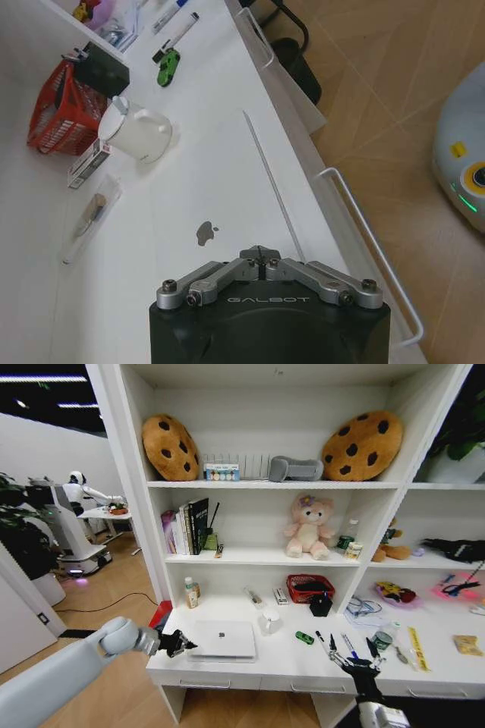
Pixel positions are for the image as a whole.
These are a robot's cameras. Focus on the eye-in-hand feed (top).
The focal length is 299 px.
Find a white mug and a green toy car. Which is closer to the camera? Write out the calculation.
White mug: pixel (142, 132), depth ~ 50.0 cm
Green toy car: pixel (168, 66), depth ~ 61.4 cm
Comparison: 50.0 < 61.4
Closer to the camera: white mug
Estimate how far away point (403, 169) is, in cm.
104.7
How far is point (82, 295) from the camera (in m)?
0.56
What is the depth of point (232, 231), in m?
0.37
